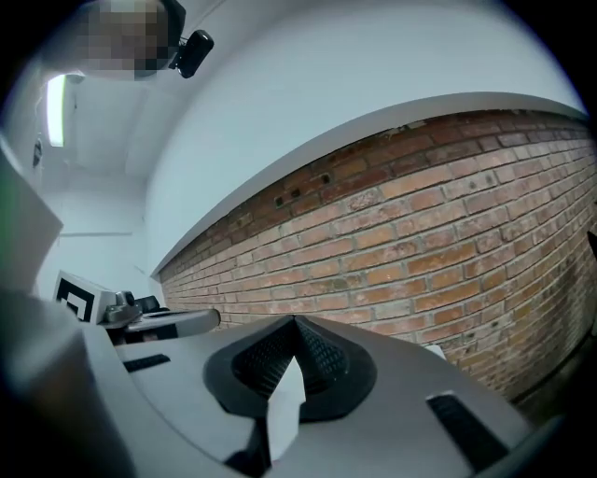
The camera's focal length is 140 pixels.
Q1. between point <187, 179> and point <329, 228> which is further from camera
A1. Point <187, 179>

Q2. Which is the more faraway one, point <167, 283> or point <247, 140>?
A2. Point <167, 283>

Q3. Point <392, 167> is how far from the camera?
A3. Approximately 34.8 cm

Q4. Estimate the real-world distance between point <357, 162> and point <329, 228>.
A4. Approximately 23.6 cm

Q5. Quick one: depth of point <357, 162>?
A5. Approximately 39.6 cm

